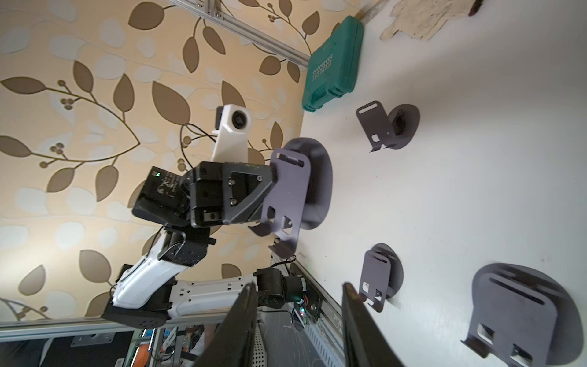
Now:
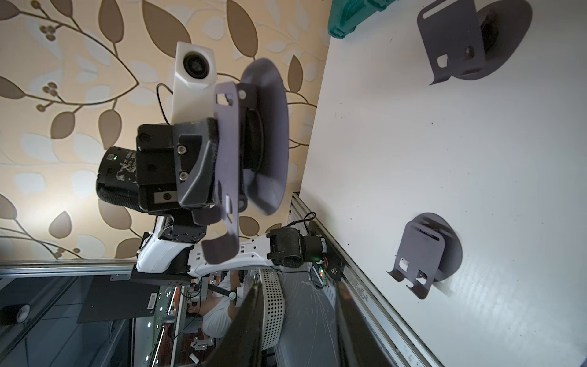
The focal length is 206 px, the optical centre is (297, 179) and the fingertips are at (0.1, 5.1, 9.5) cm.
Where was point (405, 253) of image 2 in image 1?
[366, 278]
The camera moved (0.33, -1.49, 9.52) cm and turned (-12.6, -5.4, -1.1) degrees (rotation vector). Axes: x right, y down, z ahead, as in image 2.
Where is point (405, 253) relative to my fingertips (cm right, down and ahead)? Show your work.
Match in image 1: (366, 278)
Lens distortion: small
With the camera's turn undone = (366, 278) rotated by (12.6, 5.4, 1.1) degrees = (381, 231)
Disparity in x = 381 - 405 = -24 px
Pixels from centre = 381 - 297 = 84 px
Depth = (focal length * move right - pixels from centre * move ahead) / disparity = (206 * 0.33 - 84 * 9.52) / (-24) = (67.98 - 799.68) / (-24) = -731.7 / (-24) = 30.5 cm
Right of the camera ≈ 15.9 cm
Down from the camera ≈ 10.2 cm
From the fingertips = (right, down, depth) - fingertips = (15.9, 10.2, 30.5) - (0.1, 5.1, 9.5) = (15.8, 5.1, 21.0) cm
Between the fingers? no
